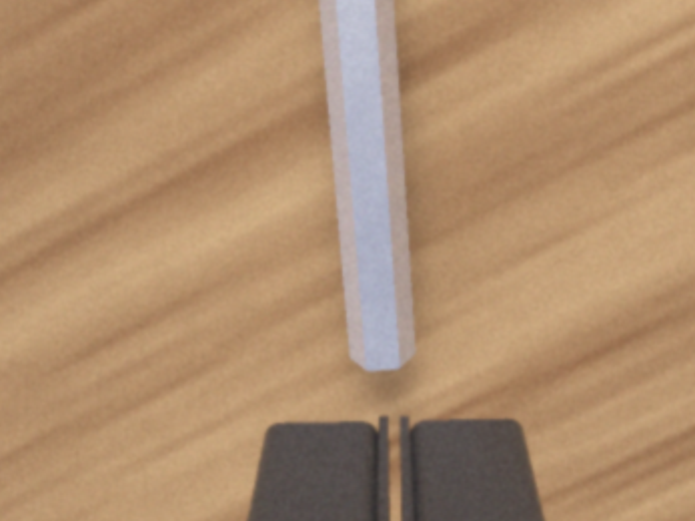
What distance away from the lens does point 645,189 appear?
5.66 inches

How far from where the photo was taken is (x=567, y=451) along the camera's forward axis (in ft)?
0.525

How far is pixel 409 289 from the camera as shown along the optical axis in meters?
0.145

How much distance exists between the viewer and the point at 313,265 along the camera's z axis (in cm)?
14.9

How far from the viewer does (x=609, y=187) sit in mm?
144

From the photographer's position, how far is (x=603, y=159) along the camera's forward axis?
142 mm

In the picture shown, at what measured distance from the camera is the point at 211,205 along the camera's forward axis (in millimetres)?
146

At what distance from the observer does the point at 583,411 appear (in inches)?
6.20
